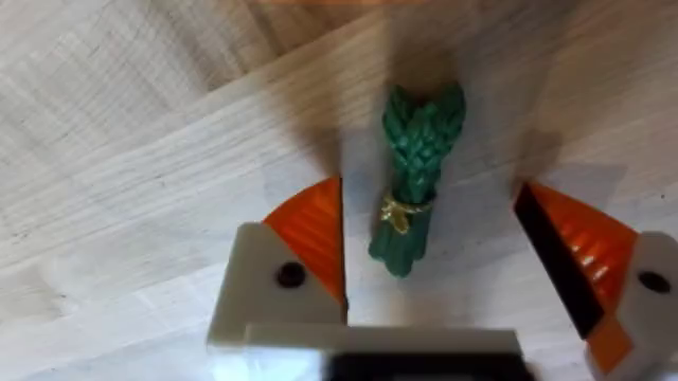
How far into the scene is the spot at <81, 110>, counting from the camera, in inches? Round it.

7 in.

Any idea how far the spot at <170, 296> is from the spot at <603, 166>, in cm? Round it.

26 cm.

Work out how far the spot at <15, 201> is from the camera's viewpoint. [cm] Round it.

21 cm.

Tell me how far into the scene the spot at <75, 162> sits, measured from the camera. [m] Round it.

0.20 m.

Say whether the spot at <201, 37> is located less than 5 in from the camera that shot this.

No.

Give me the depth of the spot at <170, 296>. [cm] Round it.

25 cm.

